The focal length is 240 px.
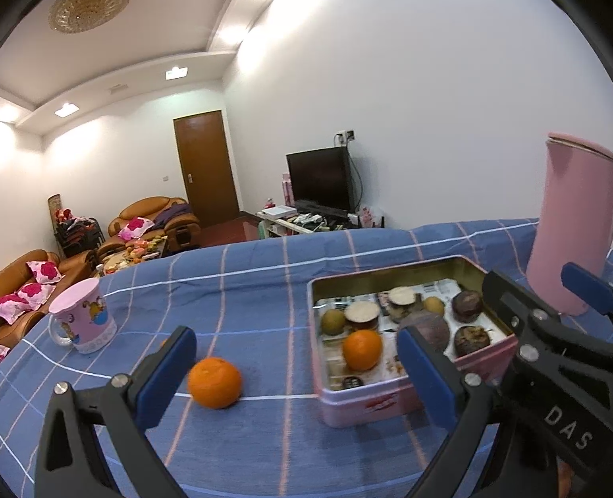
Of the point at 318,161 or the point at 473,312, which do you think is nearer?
the point at 473,312

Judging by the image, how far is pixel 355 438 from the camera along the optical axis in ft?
0.430

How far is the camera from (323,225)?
1626mm

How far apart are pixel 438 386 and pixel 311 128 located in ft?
7.017

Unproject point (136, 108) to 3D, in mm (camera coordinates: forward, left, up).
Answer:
(2922, 2892, 2504)

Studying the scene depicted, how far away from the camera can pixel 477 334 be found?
167 millimetres

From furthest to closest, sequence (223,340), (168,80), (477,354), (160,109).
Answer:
(160,109), (168,80), (223,340), (477,354)

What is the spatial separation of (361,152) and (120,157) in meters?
3.900

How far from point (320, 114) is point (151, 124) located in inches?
129.99

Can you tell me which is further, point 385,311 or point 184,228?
point 184,228

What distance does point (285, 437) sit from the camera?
0.138 meters

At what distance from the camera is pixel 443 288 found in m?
0.275

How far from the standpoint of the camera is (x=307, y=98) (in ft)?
5.896

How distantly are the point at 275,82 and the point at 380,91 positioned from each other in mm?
1461

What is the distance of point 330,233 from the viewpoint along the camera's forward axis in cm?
34.3

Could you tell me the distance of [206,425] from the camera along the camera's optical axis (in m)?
0.146

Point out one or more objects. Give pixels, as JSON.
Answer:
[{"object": "pink cartoon mug", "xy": [82, 315]}]

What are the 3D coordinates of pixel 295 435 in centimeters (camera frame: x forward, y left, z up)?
(13.9, 0.6, -13.5)
